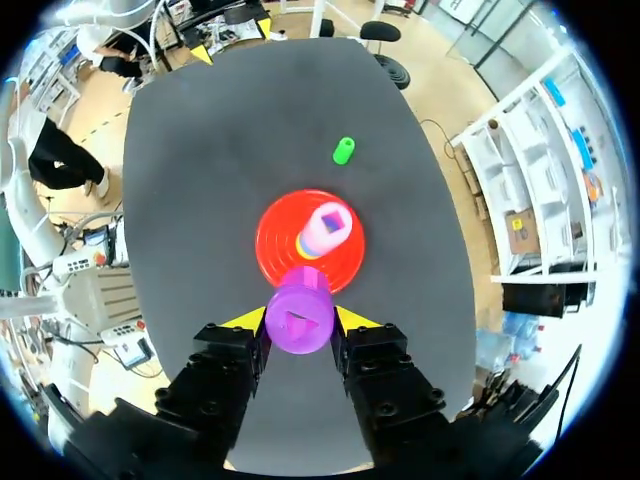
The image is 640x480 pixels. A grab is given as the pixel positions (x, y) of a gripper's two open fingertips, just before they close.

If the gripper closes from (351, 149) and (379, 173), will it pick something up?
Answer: No

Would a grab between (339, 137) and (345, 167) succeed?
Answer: Yes

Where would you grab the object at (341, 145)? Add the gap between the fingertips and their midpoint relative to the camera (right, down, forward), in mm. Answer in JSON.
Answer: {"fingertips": [[331, 146], [354, 158]], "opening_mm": 44, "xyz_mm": [60, -138, 340]}

